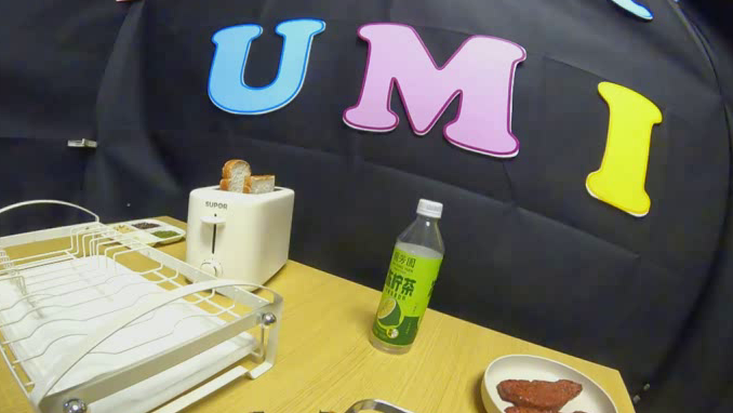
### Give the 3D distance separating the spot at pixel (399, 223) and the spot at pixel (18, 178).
Approximately 103 cm

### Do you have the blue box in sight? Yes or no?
No

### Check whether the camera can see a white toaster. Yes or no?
Yes

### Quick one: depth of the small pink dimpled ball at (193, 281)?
I don't see the small pink dimpled ball anywhere in the frame.

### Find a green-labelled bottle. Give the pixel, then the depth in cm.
(408, 287), 40 cm

